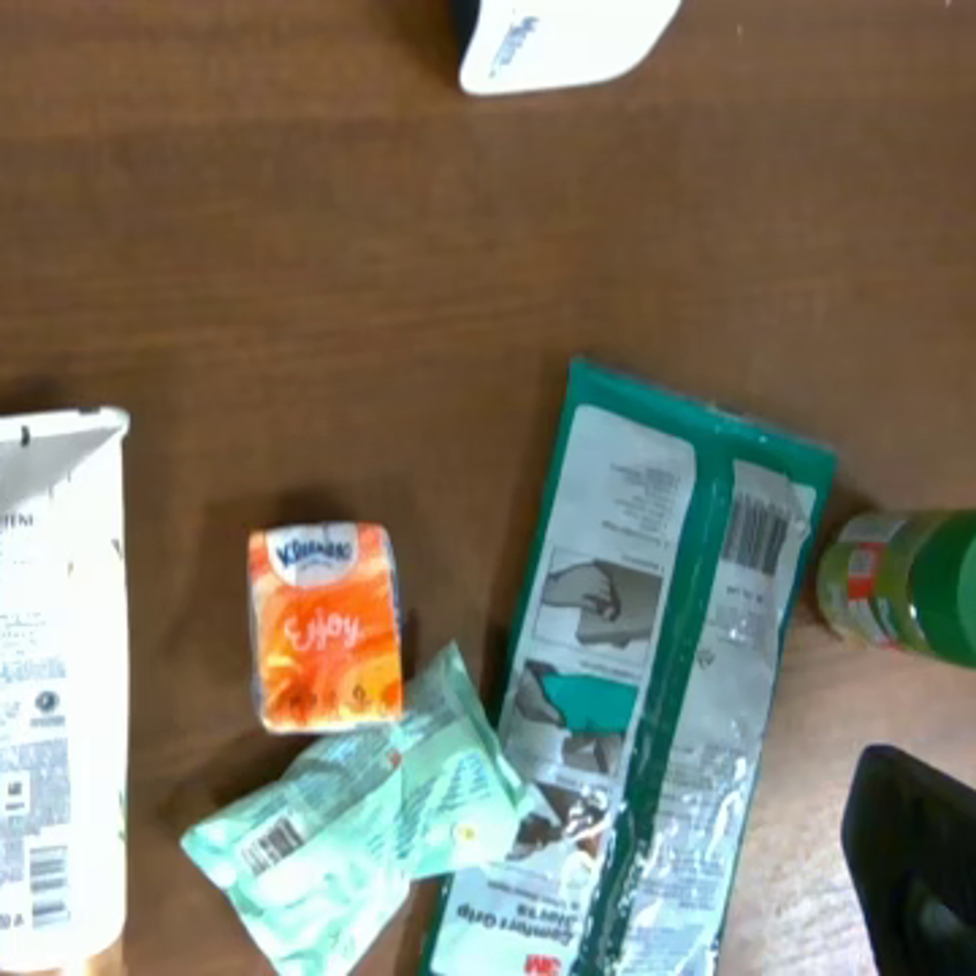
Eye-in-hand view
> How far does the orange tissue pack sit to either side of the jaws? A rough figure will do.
left by 4cm
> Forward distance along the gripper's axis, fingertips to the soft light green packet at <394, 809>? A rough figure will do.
approx. 17cm
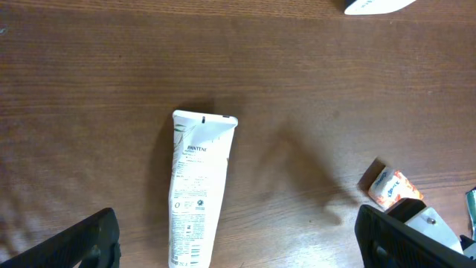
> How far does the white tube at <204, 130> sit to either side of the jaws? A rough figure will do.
left by 4cm
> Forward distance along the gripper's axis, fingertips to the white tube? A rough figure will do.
approx. 17cm
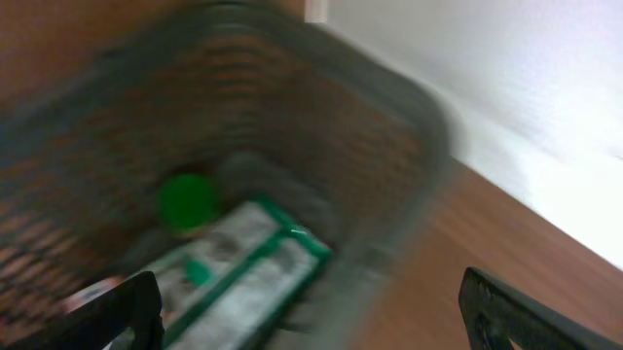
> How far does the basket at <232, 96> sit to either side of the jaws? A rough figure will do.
left by 10cm
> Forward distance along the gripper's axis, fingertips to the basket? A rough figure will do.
approx. 33cm
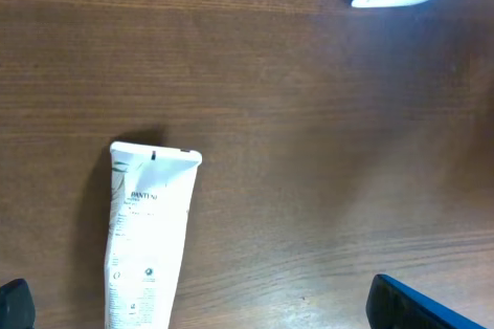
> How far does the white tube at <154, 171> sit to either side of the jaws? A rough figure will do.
left by 4cm
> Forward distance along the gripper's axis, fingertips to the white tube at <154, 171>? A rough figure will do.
approx. 17cm
